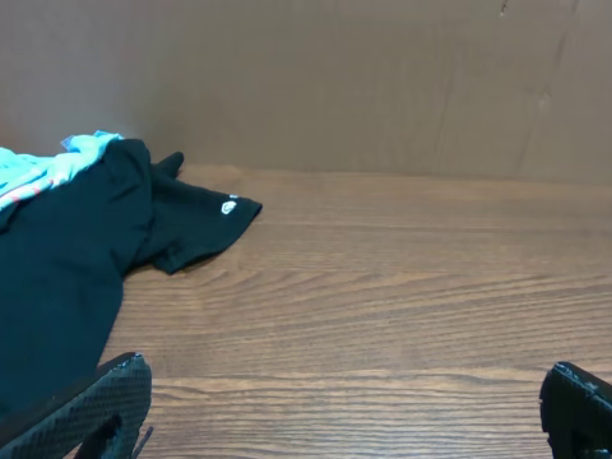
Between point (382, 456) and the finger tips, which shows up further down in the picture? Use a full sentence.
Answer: Point (382, 456) is further down in the picture.
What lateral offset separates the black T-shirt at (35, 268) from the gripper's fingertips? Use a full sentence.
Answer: The lateral move that lines the hand up with the black T-shirt is 9.4 inches left.
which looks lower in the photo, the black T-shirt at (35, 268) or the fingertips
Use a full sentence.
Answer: The fingertips are lower in the photo.
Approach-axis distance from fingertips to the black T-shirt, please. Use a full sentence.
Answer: The along-axis distance from the fingertips to the black T-shirt works out to 7.7 inches.
